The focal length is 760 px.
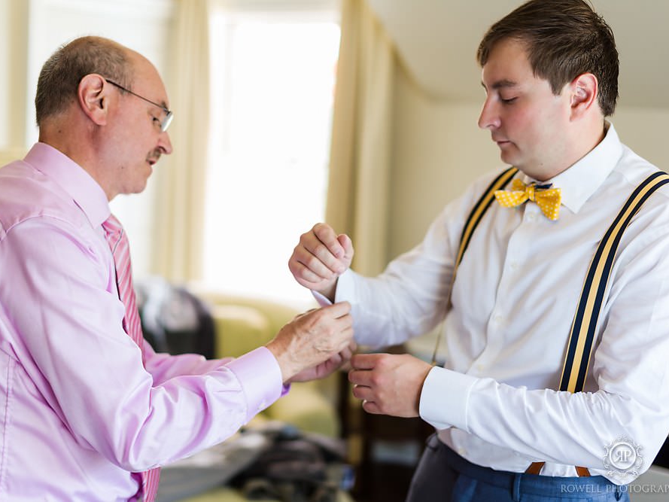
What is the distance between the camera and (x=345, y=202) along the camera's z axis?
14.3 feet

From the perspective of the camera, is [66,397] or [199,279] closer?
[66,397]

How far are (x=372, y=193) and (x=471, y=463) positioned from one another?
2.81 metres

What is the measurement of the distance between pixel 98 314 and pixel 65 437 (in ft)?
0.79

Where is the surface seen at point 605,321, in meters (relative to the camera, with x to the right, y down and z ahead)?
(0.50, 0.13, 1.43)

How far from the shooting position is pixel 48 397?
1.35 metres

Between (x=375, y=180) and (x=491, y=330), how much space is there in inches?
109

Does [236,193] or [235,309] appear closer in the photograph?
[235,309]

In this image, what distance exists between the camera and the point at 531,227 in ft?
5.25

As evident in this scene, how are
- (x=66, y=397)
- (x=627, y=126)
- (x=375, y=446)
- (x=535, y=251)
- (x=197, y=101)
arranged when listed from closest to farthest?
(x=66, y=397) < (x=535, y=251) < (x=627, y=126) < (x=375, y=446) < (x=197, y=101)

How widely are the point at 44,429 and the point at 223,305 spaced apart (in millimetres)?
3119

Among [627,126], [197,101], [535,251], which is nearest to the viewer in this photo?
[535,251]

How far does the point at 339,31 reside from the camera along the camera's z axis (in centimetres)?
454

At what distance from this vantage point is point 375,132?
4.23m

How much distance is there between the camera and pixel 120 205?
4940 millimetres

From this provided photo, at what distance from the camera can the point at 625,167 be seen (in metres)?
1.54

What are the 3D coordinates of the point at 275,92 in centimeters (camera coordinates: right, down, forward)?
(-39, -105, 500)

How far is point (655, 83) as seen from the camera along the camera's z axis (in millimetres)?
2292

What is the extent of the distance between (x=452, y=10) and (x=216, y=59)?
2.21 meters

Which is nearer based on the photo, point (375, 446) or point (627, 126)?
point (627, 126)

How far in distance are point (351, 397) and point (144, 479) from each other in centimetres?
280

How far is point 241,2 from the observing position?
4.80 meters

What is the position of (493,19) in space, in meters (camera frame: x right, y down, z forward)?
(0.64, -0.93, 3.08)
